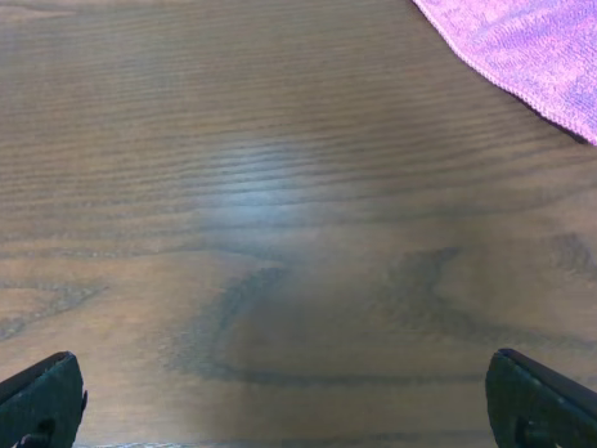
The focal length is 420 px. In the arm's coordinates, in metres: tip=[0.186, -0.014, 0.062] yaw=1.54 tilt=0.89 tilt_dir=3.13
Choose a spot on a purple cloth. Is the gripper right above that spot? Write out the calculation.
Purple cloth: at (548, 46)
Spot straight below the gripper: (281, 404)
Offset right in the picture ≈ 0.150 m
Offset up in the picture ≈ 0.187 m
Picture right, in the arm's axes = (cos(yaw), sin(yaw)) = (cos(1.54), sin(1.54)) = (0.031, 1.000)
Picture up, in the arm's axes = (-sin(yaw), cos(yaw)) = (-1.000, 0.031)
Move = offset right × picture right + offset up × picture up = 0.150 × (0.031, 1.000) + 0.187 × (-1.000, 0.031) = (-0.182, 0.156) m
Goal = tip + move = (0.186, -0.014) + (-0.182, 0.156) = (0.004, 0.142) m
Distance to move = √((-0.182)² + 0.156²) = 0.240 m
Lined up (within 0.02 m)? 0.240 ≥ 0.02, so no
